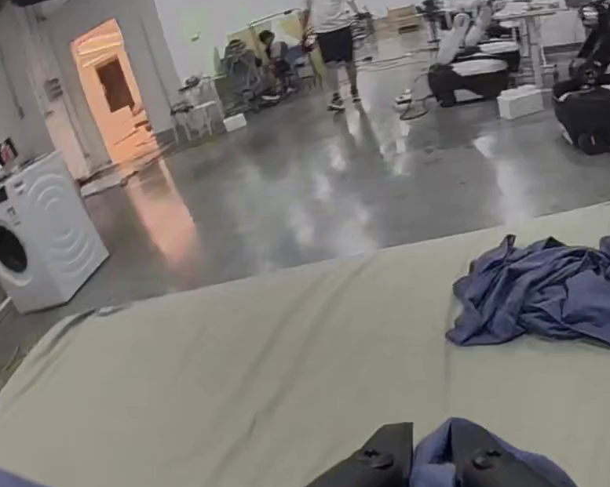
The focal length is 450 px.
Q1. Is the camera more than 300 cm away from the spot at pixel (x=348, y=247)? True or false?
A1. False.

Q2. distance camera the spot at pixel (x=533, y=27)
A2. About 307.0 cm from the camera.

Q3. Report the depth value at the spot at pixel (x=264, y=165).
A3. 388.3 cm from the camera.

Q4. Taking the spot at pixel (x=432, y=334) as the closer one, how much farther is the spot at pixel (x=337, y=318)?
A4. By about 12.9 cm.

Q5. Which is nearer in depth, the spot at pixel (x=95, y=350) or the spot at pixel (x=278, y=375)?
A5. It's the spot at pixel (x=278, y=375).

